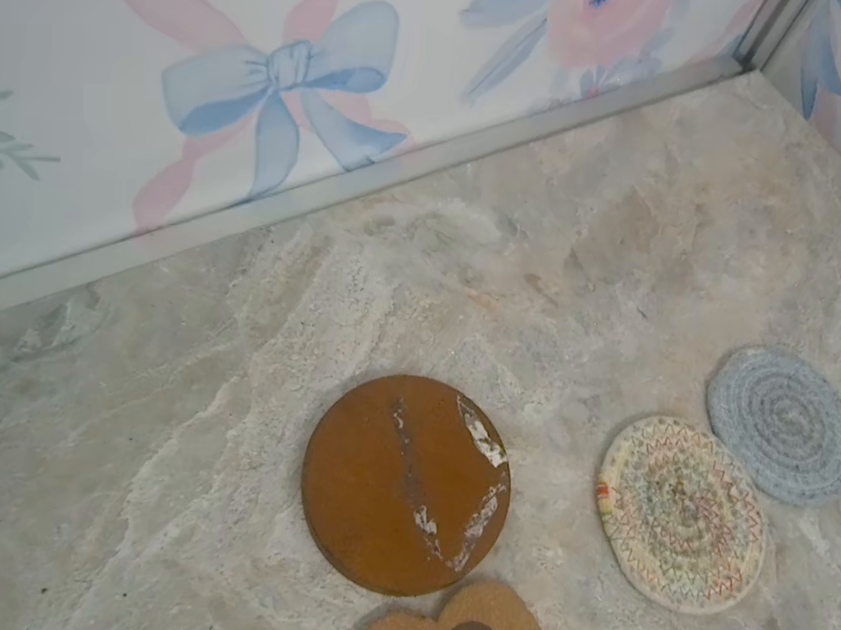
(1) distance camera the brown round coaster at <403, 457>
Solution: 34.0 cm
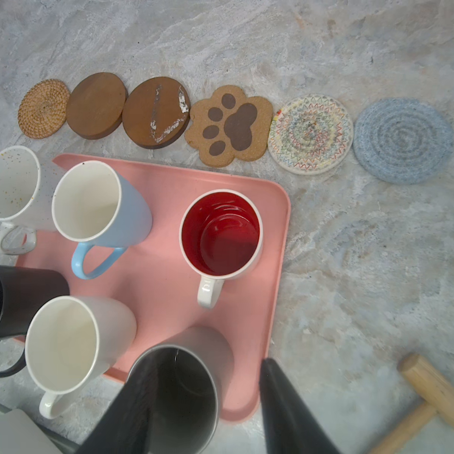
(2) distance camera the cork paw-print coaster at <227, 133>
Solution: 36.8 cm
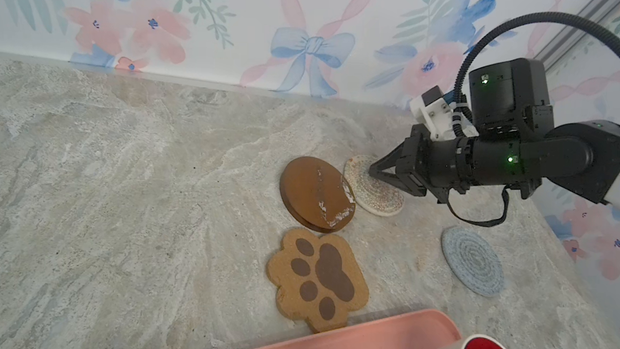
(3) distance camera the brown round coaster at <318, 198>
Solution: 45.2 cm
